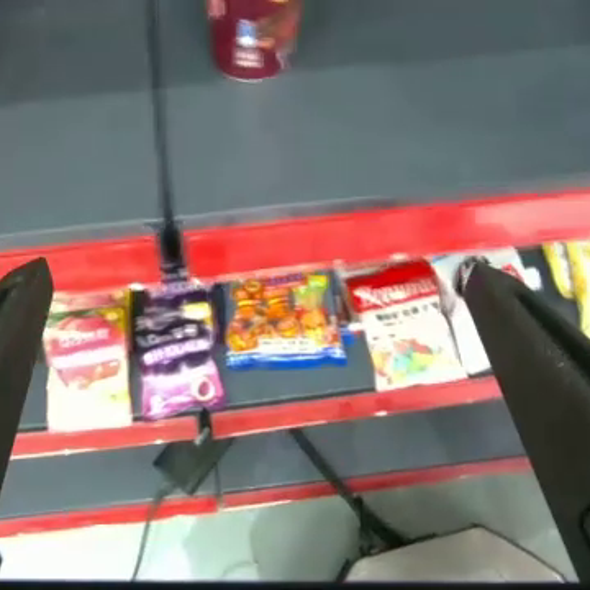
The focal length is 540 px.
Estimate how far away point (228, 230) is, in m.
0.35
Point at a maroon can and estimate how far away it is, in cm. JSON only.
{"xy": [253, 48], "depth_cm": 39.2}
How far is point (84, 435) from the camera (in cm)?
71.2
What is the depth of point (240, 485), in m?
1.03
